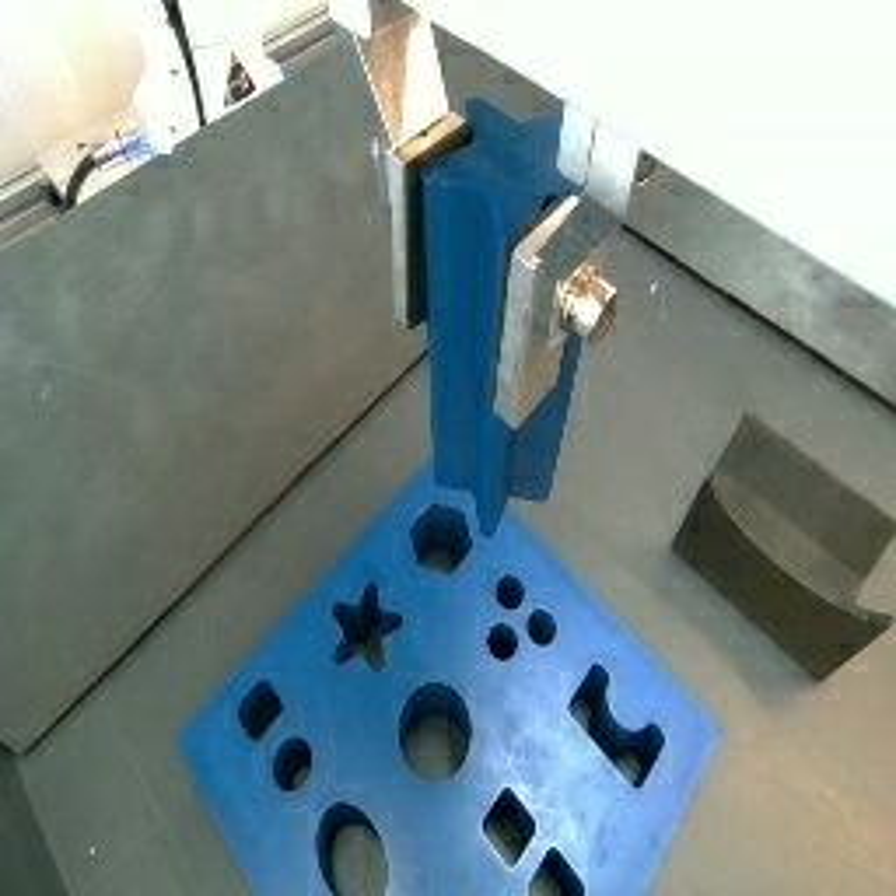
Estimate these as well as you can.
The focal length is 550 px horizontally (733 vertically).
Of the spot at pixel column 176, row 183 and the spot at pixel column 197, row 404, the spot at pixel column 176, row 183 is higher.
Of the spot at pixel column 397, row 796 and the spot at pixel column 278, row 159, the spot at pixel column 278, row 159 is higher.
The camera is 0.381 m above the table.
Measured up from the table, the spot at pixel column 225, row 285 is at 0.102 m.
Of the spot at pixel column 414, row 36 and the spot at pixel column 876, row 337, the spot at pixel column 414, row 36 is higher.
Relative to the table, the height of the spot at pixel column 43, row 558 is 0.060 m.
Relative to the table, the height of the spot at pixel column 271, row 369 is 0.058 m.
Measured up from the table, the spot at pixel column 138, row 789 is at 0.000 m.
